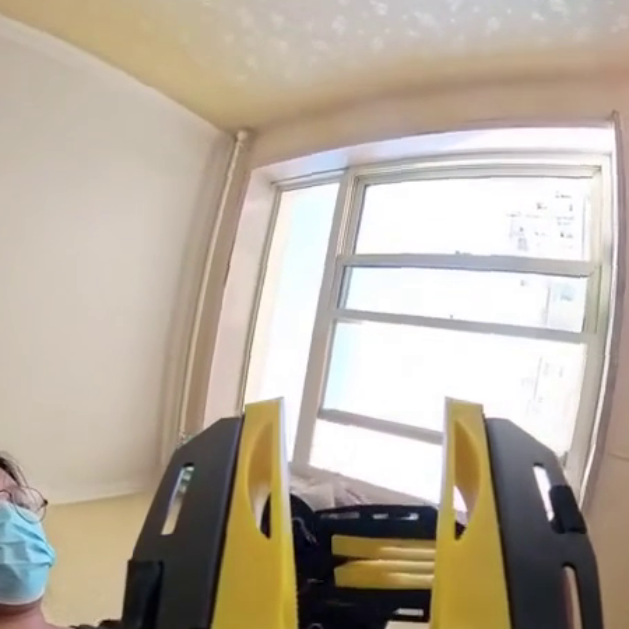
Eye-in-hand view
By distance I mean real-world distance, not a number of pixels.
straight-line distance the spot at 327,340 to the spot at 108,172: 1.66 metres
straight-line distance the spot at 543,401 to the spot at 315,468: 1.29 metres
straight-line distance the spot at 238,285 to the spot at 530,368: 1.84 metres
